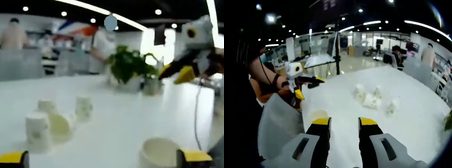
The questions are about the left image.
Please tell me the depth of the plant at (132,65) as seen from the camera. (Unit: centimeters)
about 86.8 cm

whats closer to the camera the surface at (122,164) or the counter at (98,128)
the surface at (122,164)

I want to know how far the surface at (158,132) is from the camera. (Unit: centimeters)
about 41.1 cm

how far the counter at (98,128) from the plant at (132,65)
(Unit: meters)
about 0.550 m

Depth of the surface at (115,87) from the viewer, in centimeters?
about 101.3 cm

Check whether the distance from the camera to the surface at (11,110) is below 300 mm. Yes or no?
no

